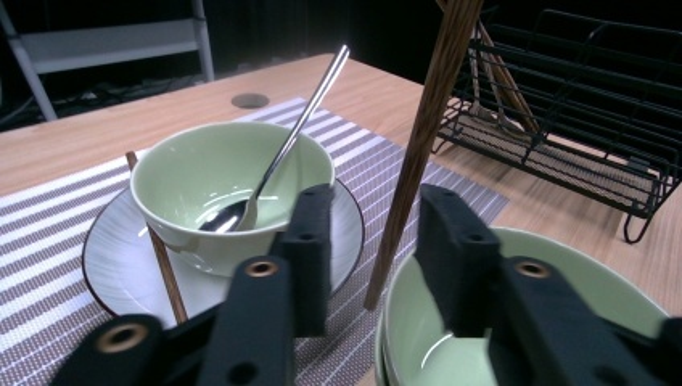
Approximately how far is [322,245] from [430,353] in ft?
0.46

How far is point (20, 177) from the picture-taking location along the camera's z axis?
0.30 meters

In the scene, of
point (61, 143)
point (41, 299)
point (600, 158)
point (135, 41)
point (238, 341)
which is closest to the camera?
point (238, 341)

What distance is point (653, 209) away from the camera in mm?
284

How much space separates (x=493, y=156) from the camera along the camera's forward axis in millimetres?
349

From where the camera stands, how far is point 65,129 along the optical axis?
1.211ft

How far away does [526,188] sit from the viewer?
0.36 metres

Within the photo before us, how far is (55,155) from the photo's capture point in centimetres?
33.3

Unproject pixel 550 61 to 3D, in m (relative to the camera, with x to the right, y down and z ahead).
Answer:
(0.177, -0.112, 0.293)

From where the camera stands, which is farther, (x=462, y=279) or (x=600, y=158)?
(x=600, y=158)

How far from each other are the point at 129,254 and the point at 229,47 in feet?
7.16

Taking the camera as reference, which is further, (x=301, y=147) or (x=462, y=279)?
(x=301, y=147)

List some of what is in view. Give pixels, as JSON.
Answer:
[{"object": "chopstick", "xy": [422, 153]}]

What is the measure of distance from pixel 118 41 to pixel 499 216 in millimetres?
1792

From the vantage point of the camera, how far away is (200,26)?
1717 millimetres

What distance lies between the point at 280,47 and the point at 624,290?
8.231ft

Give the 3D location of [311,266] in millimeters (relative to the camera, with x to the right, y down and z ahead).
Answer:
(-6, 15, 73)

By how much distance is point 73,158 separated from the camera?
0.33 m
